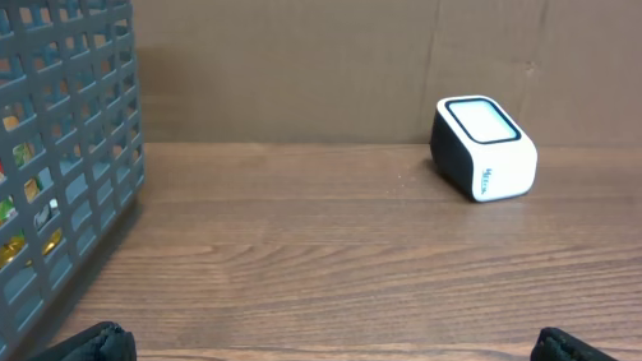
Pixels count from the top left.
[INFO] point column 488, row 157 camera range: 46 cm
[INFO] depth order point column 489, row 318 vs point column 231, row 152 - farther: point column 231, row 152
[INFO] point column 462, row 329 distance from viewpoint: 31 cm
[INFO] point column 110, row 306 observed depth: 33 cm
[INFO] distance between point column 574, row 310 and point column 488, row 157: 19 cm
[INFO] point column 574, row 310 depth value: 33 cm
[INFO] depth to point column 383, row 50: 57 cm
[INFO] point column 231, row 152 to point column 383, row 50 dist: 25 cm
